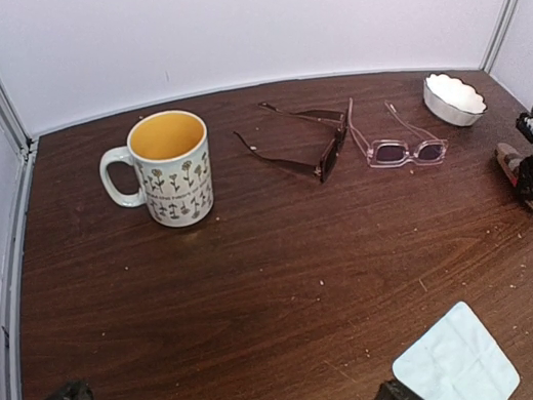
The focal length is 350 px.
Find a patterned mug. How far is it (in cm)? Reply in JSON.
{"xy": [165, 149], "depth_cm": 41.3}
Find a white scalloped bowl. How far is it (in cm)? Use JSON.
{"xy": [459, 112], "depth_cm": 51.9}
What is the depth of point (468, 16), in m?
0.604
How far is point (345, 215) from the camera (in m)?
0.437
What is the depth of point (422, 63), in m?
0.697
